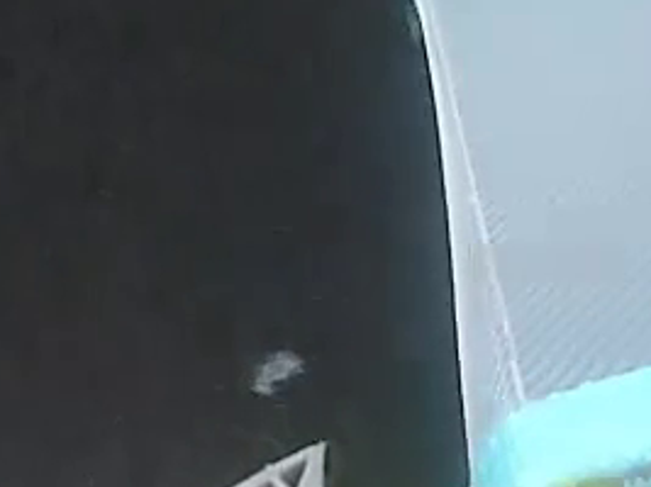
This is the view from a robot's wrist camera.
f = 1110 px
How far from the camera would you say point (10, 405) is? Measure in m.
0.311 metres.

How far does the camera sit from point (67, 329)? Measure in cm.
30.9 centimetres.

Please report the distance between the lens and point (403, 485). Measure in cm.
28.5 centimetres.

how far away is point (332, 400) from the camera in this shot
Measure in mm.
291 millimetres.

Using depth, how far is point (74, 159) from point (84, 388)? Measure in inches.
2.4 inches.

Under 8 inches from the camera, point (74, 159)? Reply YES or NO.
NO.

